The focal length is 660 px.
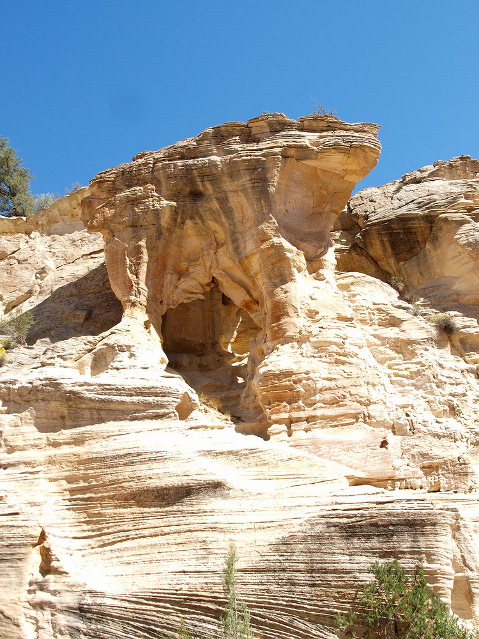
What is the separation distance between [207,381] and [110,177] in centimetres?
511

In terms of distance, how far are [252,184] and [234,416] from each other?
4832 millimetres

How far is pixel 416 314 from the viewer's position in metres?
14.7

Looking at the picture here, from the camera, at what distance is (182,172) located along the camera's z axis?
562 inches

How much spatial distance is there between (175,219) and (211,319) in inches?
128

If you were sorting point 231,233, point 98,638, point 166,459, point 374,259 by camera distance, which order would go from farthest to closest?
point 374,259
point 231,233
point 166,459
point 98,638

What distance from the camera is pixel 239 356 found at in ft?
55.3

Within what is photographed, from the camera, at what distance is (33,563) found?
954cm

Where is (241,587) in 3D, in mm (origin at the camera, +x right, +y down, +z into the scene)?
(30, 3572, 8750)

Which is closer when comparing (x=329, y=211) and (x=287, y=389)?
(x=287, y=389)

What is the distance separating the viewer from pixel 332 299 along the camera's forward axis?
43.2 ft

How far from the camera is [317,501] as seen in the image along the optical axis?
961cm

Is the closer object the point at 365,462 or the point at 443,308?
the point at 365,462

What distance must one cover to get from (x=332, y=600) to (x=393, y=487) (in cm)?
289

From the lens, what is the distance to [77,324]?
50.4 ft

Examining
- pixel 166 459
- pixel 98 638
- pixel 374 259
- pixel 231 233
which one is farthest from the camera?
pixel 374 259

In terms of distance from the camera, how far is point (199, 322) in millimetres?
16297

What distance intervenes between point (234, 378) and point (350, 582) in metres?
7.17

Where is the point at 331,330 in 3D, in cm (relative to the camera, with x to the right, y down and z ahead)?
(173, 20, 1241)

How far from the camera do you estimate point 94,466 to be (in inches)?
410

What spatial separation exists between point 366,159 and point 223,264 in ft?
12.7

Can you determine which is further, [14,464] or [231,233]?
[231,233]

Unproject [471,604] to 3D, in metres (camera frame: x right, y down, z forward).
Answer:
(3.02, 3.71, 8.55)
